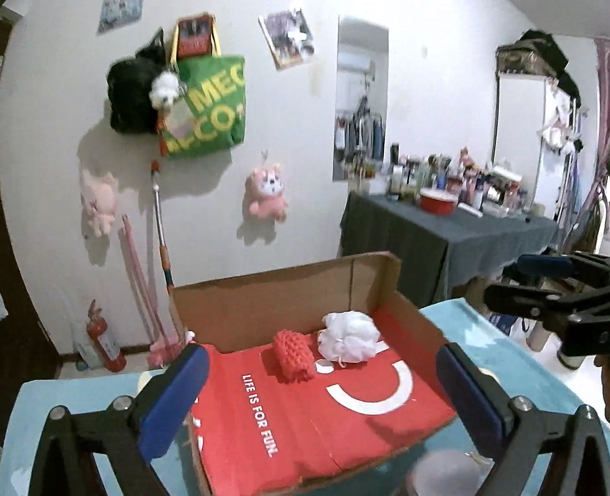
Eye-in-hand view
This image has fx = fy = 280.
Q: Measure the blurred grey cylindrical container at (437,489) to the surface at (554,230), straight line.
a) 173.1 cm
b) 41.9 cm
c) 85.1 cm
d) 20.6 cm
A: a) 173.1 cm
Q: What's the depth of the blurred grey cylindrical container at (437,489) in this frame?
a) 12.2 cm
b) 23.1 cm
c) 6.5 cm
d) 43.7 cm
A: a) 12.2 cm
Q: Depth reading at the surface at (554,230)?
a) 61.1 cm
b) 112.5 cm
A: b) 112.5 cm
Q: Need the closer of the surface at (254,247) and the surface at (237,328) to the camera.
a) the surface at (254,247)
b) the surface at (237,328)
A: b) the surface at (237,328)
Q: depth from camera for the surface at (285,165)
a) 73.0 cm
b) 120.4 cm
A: b) 120.4 cm
